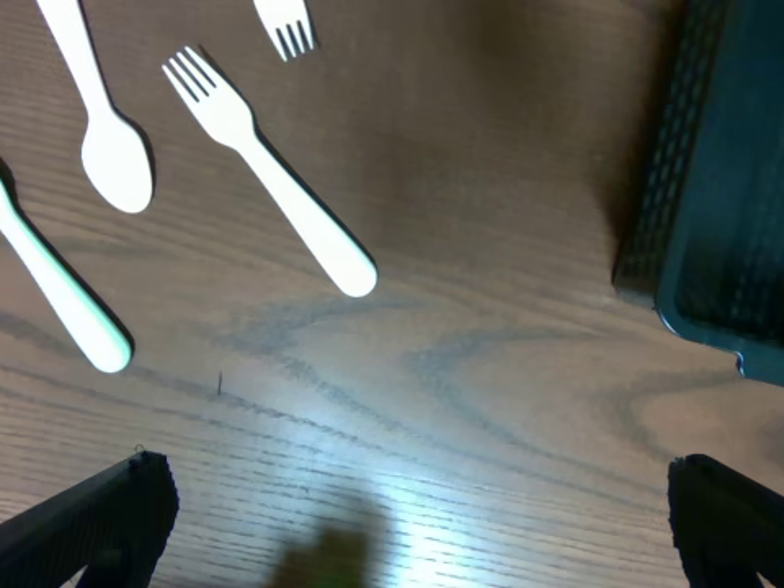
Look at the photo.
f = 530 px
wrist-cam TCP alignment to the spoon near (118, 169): 16.1 centimetres to the left; 0.7 centimetres up
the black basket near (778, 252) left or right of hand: right
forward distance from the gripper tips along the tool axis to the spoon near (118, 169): 21.7 centimetres
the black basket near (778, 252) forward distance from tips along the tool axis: 20.8 centimetres
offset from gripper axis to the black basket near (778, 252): 20.6 centimetres to the right; 3.7 centimetres down
